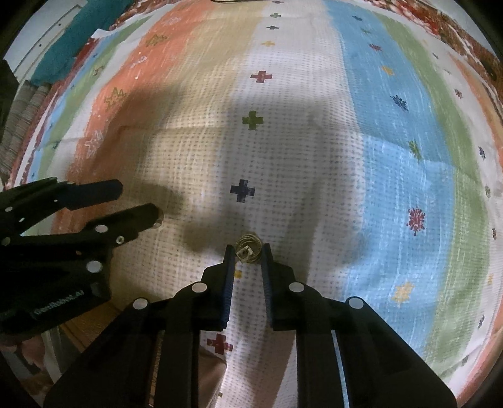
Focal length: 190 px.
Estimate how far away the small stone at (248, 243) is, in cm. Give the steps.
True size ≈ 1.9 cm
Edge pixels: (247, 262), (250, 233)
Size in pixels = √((250 − 247)² + (262 − 233)²) = 29 px
Distance = focal length × true size / size in pixels = 190 × 1.9 / 29 = 12.4 cm
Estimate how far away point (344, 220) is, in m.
0.115
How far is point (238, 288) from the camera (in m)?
0.120
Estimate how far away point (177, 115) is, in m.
0.155
